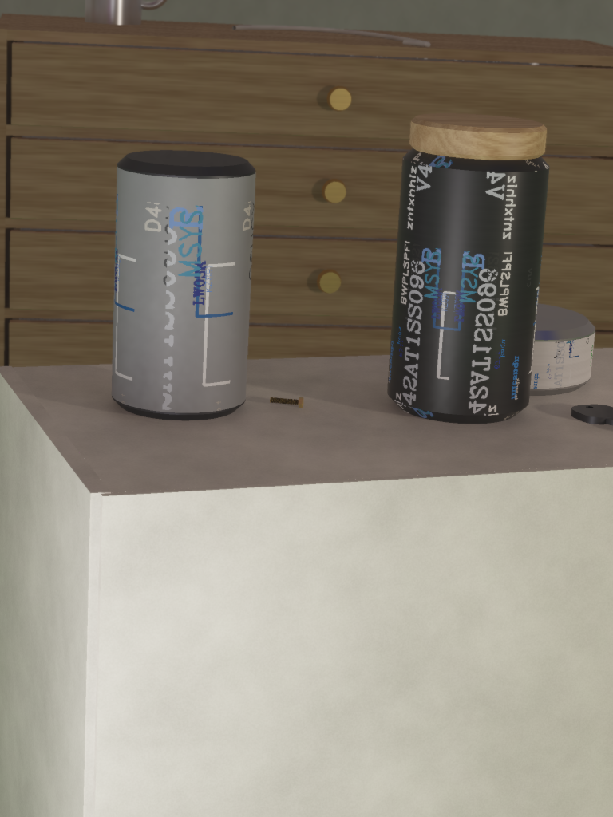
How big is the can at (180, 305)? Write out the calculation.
Physical size: about 13.1 cm
Edge pixels: (175, 420), (187, 150)
Size in the image = sqrt((187 - 175)^2 + (420 - 150)^2) = 270 px
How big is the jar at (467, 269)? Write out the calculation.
Physical size: about 15.1 cm
Edge pixels: (457, 423), (479, 115)
Size in the image = sqrt((479 - 457)^2 + (423 - 115)^2) = 309 px
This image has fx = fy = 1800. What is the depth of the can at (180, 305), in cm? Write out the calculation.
Depth = focal length * physical size / size in the image = 1800 * 13.1 / 270 = 87.3 cm
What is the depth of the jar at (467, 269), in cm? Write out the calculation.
Depth = focal length * physical size / size in the image = 1800 * 15.1 / 309 = 88.0 cm
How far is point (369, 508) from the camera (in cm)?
78.8
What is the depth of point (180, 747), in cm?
78.7
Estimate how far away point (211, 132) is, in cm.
199.7
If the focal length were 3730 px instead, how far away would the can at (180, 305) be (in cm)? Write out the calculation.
Depth = focal length * physical size / size in the image = 3730 * 13.1 / 270 = 181.0 cm
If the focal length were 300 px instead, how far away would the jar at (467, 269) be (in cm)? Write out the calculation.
Depth = focal length * physical size / size in the image = 300 * 15.1 / 309 = 14.7 cm
